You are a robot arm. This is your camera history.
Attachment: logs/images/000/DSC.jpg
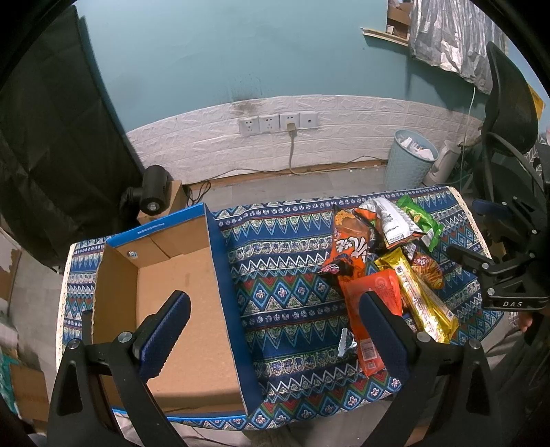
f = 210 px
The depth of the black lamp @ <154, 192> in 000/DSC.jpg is 770 millimeters.
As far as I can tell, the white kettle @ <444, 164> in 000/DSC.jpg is 869 millimeters from the camera.
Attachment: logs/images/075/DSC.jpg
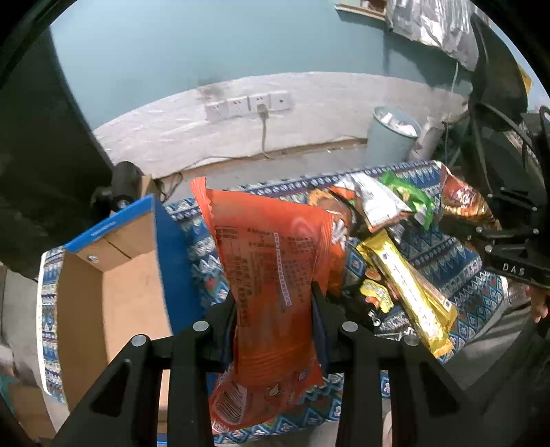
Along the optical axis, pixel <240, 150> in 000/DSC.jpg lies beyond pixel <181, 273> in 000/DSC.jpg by 524 millimeters.
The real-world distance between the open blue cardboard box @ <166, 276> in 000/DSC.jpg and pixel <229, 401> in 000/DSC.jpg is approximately 267 millimeters.
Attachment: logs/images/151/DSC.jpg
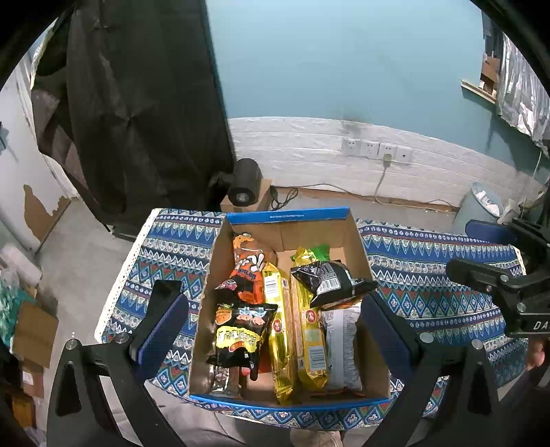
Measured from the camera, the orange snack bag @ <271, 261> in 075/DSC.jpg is 100 millimeters away.
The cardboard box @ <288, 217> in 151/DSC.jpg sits 373 millimeters from the camera.
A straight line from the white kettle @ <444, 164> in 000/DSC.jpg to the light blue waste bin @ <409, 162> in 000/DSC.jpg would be 406 millimeters long.
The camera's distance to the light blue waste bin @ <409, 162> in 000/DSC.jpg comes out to 752 millimeters.
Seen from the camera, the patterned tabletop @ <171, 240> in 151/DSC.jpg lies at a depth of 473 millimeters.
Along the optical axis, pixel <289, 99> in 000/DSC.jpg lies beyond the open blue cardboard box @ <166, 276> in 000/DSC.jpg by 345 millimeters.
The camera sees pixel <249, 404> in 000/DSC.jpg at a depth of 167 millimeters.
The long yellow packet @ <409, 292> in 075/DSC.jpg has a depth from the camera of 244 millimeters.
